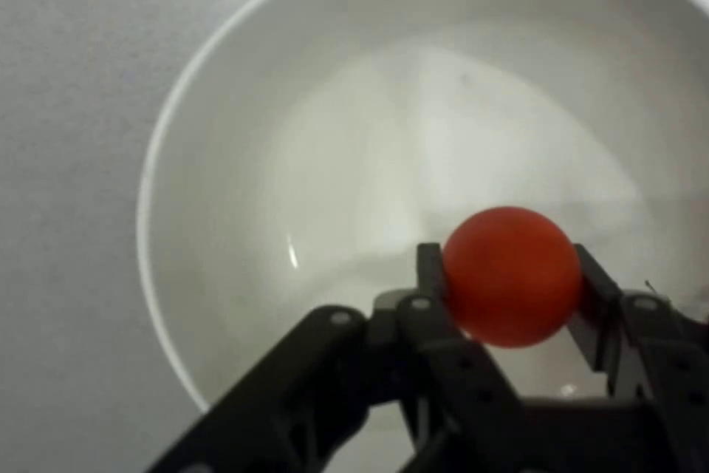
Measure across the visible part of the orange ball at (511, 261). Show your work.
True span ≈ 4.0 cm
Opposite edges: (507, 206), (518, 347)
Apparent span = √((518 - 507)² + (347 - 206)²) = 141 px
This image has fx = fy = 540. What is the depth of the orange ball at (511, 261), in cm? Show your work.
Depth = focal length × true span / apparent span = 540 × 4.0 / 141 = 15.3 cm
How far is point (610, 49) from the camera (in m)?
0.158
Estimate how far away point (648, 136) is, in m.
0.177
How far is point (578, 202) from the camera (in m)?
0.201
